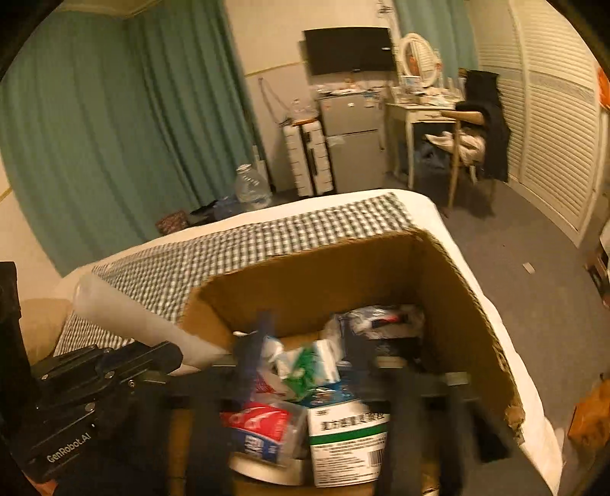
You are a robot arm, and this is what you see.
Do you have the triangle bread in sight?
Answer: no
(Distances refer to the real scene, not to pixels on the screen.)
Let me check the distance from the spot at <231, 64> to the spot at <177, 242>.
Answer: 1.77 m
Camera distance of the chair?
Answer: 1.00 m
